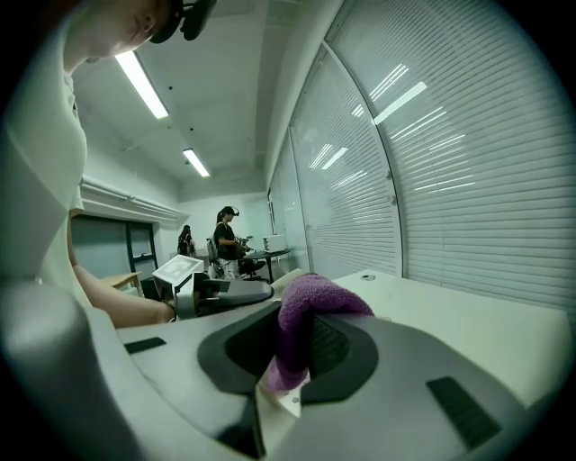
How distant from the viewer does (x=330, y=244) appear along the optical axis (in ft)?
3.459

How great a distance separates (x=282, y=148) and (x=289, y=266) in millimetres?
2151

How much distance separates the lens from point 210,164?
358.0 cm

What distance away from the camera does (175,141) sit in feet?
7.082

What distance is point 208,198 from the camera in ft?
13.301

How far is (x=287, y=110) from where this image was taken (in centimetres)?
139.0

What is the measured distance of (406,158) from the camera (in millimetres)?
386

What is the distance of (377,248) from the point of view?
602 millimetres

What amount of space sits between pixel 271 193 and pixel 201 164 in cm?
198.2

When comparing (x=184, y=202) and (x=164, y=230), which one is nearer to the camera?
(x=164, y=230)

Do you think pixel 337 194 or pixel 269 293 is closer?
pixel 269 293

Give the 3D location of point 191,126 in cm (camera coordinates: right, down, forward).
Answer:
(-204.4, -223.0, 201.4)

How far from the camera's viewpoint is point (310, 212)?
136.1 cm

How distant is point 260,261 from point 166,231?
10.079ft

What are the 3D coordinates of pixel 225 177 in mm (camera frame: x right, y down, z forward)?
(-2187, -1906, 4190)

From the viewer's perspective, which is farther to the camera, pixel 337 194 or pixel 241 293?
pixel 337 194

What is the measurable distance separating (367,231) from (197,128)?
357.8 centimetres
